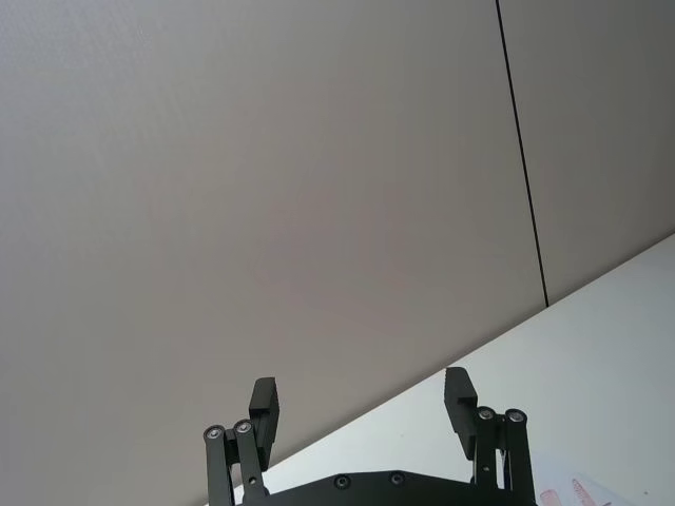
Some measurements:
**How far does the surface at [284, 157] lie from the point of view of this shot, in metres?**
0.406 metres from the camera.

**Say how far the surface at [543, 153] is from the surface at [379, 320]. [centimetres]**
I'd say 31.1 centimetres.

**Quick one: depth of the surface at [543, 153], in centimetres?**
The depth is 54.0 centimetres.

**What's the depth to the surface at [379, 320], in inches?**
It's about 18.9 inches away.

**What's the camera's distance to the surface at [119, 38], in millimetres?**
Around 336 millimetres.

